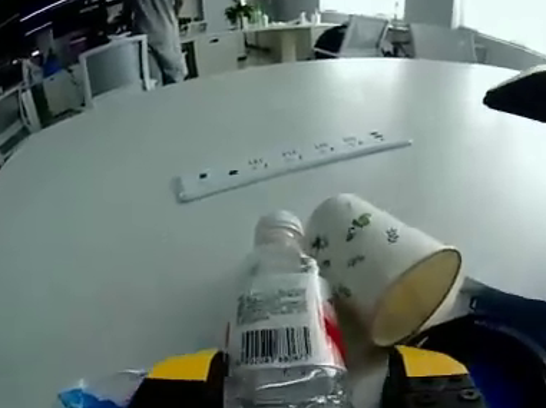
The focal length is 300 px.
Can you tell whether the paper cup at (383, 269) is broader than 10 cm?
no

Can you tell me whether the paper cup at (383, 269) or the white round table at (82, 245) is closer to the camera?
the paper cup

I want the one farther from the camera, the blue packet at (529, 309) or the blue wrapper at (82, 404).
the blue packet

